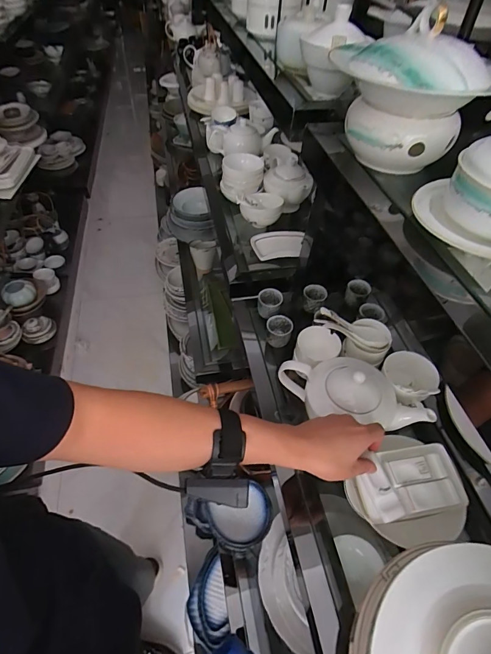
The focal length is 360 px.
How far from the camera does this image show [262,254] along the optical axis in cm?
87.2

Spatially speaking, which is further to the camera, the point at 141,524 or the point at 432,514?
the point at 141,524

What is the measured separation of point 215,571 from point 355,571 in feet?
2.06

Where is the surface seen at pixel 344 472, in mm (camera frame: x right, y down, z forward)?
(118, 173, 434)

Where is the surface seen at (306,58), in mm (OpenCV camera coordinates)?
(93, -411, 559)

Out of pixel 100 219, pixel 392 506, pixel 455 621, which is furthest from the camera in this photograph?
pixel 100 219

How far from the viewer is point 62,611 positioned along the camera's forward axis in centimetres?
30.9

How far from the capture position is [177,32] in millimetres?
2138

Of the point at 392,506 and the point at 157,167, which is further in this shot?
the point at 157,167

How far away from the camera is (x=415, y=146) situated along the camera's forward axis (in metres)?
0.40

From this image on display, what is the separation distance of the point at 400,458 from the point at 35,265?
85.25 inches

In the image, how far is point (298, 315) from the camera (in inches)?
31.23

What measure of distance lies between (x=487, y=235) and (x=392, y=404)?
29.5cm

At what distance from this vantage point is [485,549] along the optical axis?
41.0 centimetres

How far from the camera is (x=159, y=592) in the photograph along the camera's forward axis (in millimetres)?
1203

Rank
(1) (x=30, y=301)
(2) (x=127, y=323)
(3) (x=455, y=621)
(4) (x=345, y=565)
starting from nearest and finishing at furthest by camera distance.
(3) (x=455, y=621)
(4) (x=345, y=565)
(1) (x=30, y=301)
(2) (x=127, y=323)

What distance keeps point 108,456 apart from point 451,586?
0.39 metres

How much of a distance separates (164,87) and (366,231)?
1546mm

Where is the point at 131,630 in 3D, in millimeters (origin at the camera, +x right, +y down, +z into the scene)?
(-134, 357, 430)

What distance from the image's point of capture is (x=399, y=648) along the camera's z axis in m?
0.36

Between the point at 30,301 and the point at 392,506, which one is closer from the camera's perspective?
the point at 392,506

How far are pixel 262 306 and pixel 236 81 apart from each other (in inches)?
42.50

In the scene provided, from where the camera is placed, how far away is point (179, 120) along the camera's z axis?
1.89 metres
